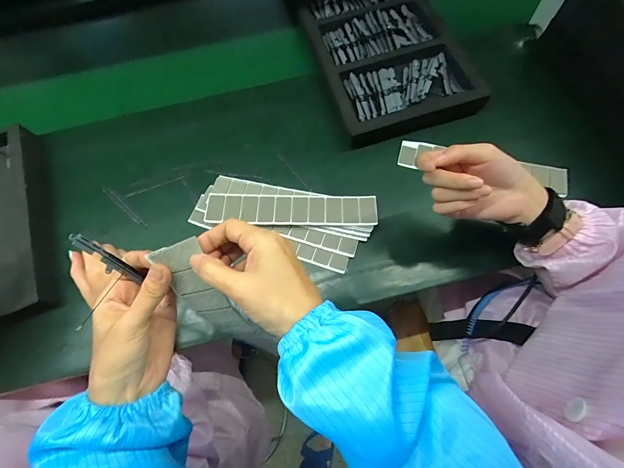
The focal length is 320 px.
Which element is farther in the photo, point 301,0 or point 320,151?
point 301,0

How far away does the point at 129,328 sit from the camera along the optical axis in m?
0.25

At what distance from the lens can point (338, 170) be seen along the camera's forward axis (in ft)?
1.60

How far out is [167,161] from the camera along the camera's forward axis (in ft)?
1.63

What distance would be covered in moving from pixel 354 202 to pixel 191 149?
0.27 m

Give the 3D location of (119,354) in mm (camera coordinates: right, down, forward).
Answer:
(-147, 92, 242)

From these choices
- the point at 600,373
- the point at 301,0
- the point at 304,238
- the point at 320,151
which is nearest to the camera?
the point at 600,373

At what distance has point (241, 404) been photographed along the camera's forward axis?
22.27 inches

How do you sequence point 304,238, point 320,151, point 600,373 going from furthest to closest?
point 320,151 > point 304,238 > point 600,373

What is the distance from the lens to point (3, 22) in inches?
27.29

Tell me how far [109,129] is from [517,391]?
2.146 ft

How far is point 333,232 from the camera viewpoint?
44.2cm

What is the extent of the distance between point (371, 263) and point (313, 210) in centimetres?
10.8

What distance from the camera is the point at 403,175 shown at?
0.48m

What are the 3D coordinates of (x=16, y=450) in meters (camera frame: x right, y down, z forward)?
(-0.274, 0.201, 0.294)

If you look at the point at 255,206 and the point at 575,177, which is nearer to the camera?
the point at 255,206

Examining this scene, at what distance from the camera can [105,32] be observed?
2.459 feet

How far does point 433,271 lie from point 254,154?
1.045 feet

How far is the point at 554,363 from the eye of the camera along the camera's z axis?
0.29 metres

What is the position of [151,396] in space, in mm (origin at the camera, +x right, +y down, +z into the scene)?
(-131, 132, 259)

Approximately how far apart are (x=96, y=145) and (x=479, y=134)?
0.62m

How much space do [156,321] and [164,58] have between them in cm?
52.7

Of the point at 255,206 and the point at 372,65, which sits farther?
the point at 372,65
